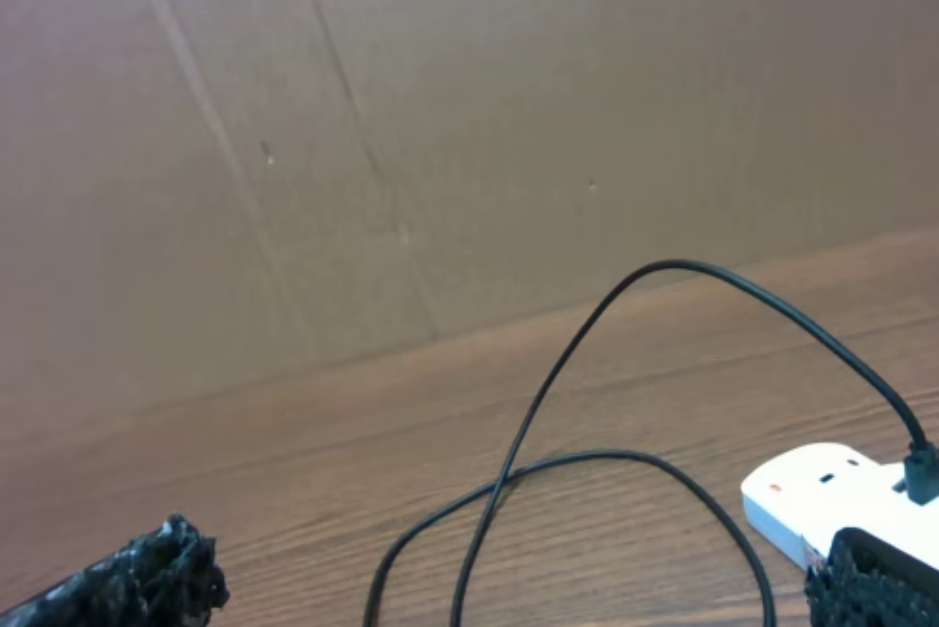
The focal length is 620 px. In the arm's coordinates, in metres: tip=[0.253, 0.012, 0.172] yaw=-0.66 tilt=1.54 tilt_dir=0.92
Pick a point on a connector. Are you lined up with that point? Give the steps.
Connector: pixel (924, 463)
Where the gripper would land if lowered vertically: below the picture
Offset right in the picture ≈ 0.121 m
Offset up in the picture ≈ 0.113 m
Picture right, in the arm's axes = (cos(yaw), sin(yaw)) = (cos(-0.66), sin(-0.66)) = (0.790, -0.613)
Picture up, in the arm's axes = (-sin(yaw), cos(yaw)) = (0.613, 0.790)
Move = offset right × picture right + offset up × picture up = 0.121 × (0.790, -0.613) + 0.113 × (0.613, 0.790) = (0.165, 0.015) m
Goal = tip + move = (0.253, 0.012) + (0.165, 0.015) = (0.418, 0.027) m
Distance to move = √(0.165² + 0.015²) = 0.166 m
Lined up (within 0.02 m)? 0.166 ≥ 0.02, so no
